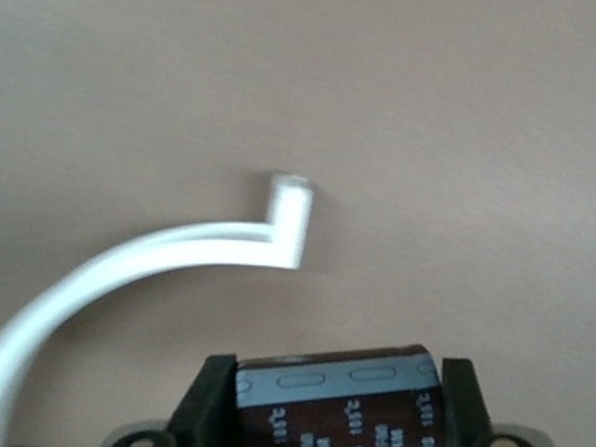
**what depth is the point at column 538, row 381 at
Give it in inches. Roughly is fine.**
9 inches

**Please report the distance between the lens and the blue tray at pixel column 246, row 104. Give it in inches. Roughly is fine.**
blue tray not visible

